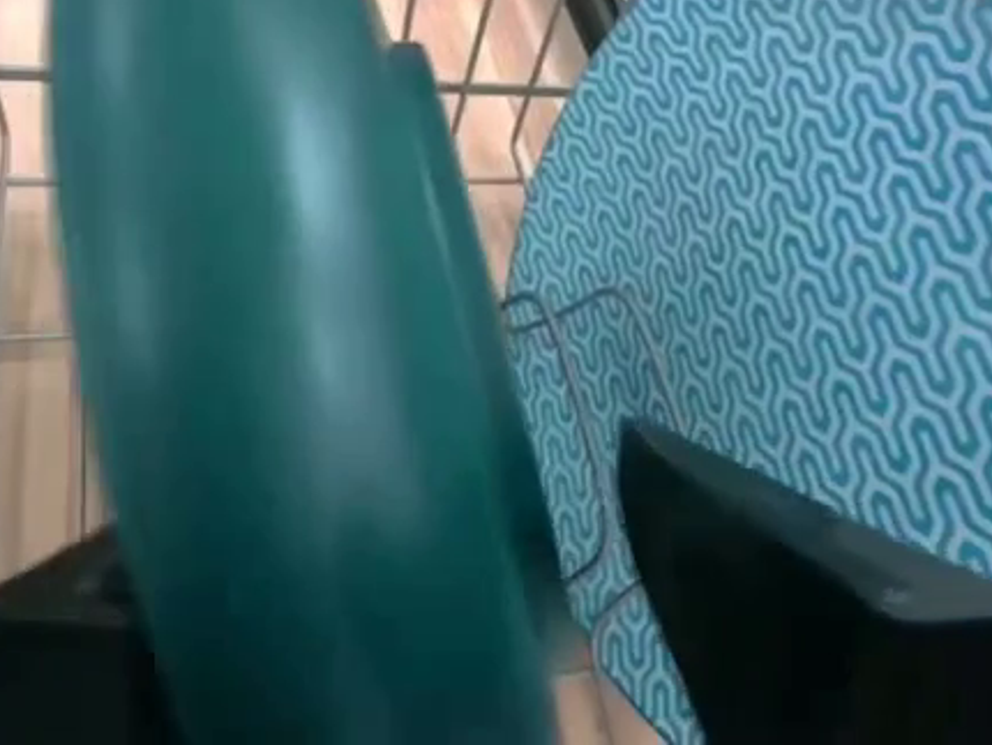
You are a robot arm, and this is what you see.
Q: How much should the hand move in the plane normal to the approach direction to point right at the light blue patterned plate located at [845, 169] (mm)?
A: Along its own axes, the gripper should go toward the light blue patterned plate by 86 millimetres right and 30 millimetres up.
Q: how far is the light blue patterned plate in front of gripper along the direction its pointing
[mm]
A: Ignoring sideways offset, the light blue patterned plate is ahead of the fingertips along the gripper's pointing direction by 71 millimetres.
